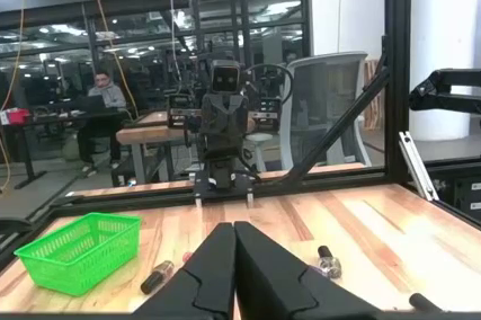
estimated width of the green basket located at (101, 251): 6 inches
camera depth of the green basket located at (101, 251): 20 inches
